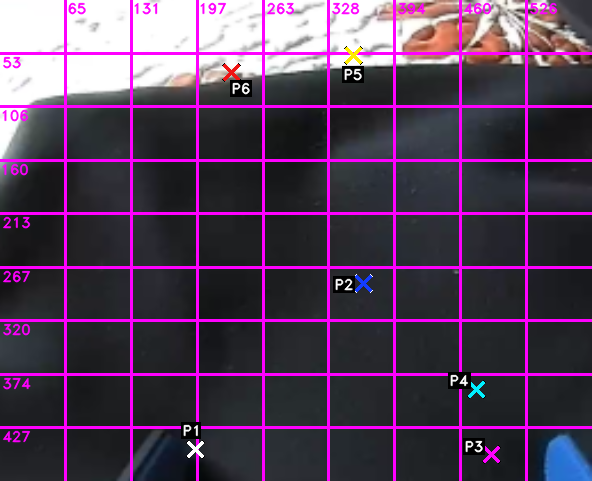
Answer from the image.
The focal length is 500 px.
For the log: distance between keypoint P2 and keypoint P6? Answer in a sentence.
The distance separating keypoint P2 and keypoint P6 is roughly 148 mm.
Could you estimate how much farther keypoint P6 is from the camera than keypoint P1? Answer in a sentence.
The camera's distance to keypoint P6 is greater than its distance to keypoint P1 by 129 mm.
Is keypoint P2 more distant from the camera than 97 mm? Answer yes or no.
Yes.
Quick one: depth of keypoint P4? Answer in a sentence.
Keypoint P4 has a depth from the camera of 105 mm.
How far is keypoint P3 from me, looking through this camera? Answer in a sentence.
The range from the camera to keypoint P3 is 95 mm.
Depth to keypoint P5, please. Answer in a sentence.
The depth of keypoint P5 is 238 mm.
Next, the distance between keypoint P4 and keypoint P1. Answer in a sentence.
A straight line from keypoint P4 to keypoint P1 would be 67 mm long.
